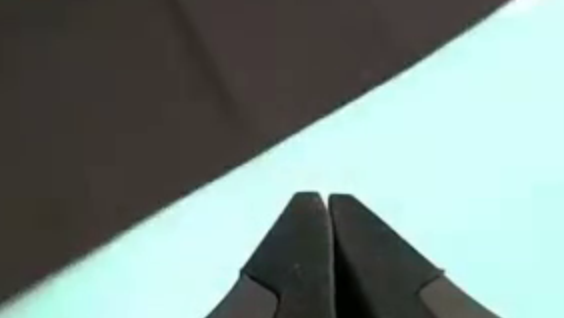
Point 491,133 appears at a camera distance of 0.412 m.
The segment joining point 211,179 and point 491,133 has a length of 0.184 m.
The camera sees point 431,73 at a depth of 0.396 m.
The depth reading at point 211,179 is 0.346 m.
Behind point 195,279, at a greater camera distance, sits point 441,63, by 0.057 m.
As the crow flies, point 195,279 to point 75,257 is 0.063 m.
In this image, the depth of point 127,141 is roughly 0.330 m.
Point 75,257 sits 0.320 m from the camera.
